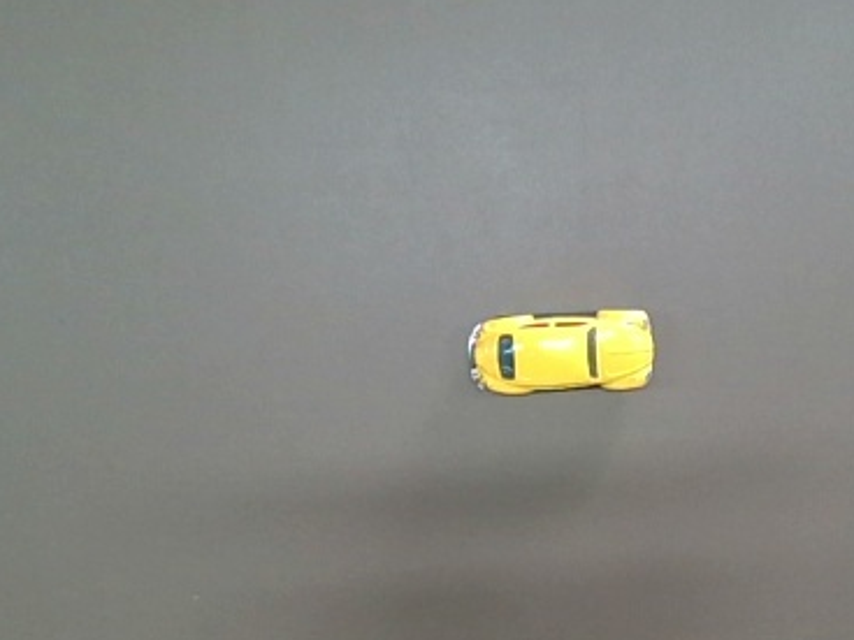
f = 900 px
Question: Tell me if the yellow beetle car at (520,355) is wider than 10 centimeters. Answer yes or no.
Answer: no

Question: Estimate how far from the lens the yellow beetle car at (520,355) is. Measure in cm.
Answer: 52 centimeters.

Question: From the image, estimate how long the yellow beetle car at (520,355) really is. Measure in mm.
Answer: 107 millimeters.

